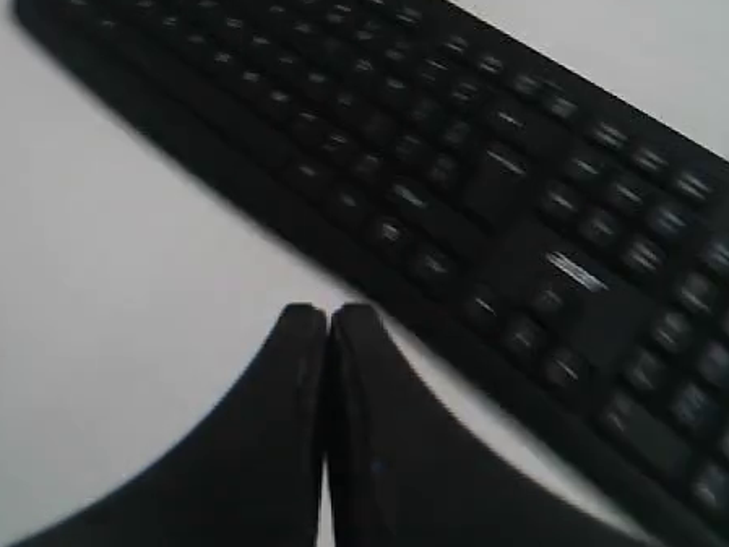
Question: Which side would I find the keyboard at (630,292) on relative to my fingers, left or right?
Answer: right

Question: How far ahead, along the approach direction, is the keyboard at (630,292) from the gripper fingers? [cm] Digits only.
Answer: 18.3

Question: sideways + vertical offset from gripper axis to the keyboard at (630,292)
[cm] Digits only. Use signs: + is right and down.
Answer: [12.5, 8.1]

